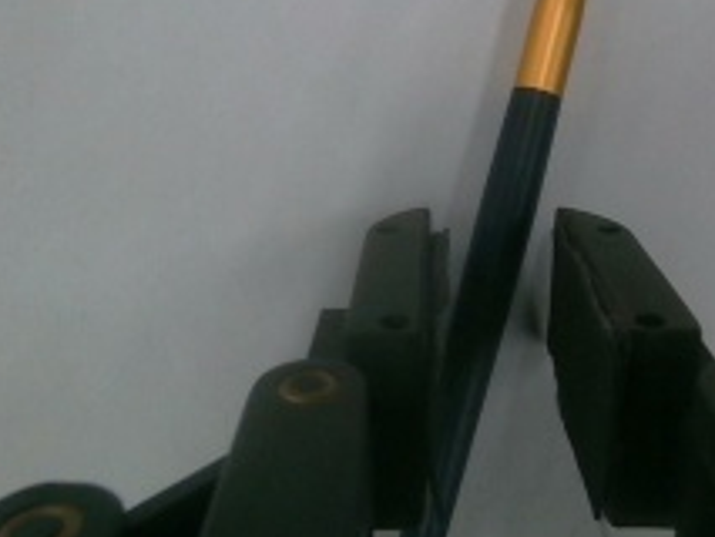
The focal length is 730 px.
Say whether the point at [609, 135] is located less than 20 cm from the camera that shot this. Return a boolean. True
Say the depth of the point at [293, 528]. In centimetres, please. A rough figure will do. 5 cm.
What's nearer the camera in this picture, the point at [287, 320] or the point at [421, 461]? The point at [421, 461].
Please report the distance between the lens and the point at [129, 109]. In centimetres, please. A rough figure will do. 11 cm.
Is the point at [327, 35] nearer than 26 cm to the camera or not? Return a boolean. True
